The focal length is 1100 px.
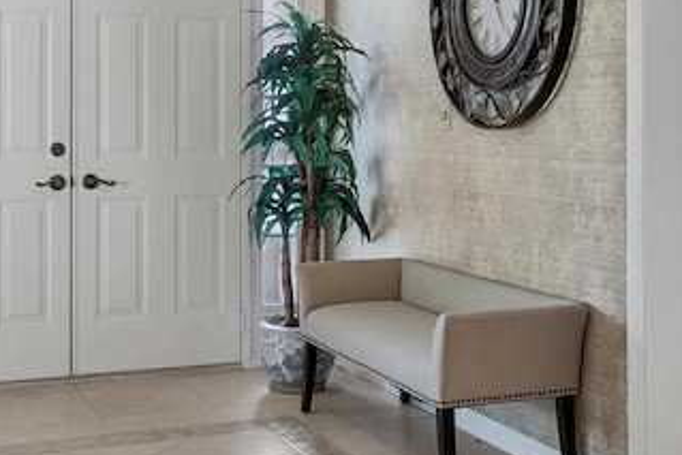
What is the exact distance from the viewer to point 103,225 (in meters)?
5.37

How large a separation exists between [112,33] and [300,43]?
0.96 metres

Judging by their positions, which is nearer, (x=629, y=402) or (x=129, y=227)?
(x=629, y=402)

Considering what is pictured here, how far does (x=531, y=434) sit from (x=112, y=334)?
225 cm

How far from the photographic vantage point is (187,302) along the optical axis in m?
5.57

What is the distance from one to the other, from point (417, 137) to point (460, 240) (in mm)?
572

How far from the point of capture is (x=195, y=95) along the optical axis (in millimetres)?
5479

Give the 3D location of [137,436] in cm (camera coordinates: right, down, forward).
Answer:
(-81, 83, 443)

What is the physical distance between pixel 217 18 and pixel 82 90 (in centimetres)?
77

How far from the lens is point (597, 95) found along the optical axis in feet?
12.1

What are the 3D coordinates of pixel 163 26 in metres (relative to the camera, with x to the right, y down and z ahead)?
(-0.88, -0.99, 5.38)

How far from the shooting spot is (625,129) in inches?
140

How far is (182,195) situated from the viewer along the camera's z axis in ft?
18.1

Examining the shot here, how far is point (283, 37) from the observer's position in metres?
5.65

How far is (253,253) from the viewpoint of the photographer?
18.6 feet

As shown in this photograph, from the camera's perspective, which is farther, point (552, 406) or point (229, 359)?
point (229, 359)

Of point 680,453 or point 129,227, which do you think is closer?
point 680,453

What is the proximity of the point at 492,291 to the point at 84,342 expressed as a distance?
2.21m

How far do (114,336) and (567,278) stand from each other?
2.48 metres

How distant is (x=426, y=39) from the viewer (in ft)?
15.6

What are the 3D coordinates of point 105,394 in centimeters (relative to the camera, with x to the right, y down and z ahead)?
(-108, 76, 512)
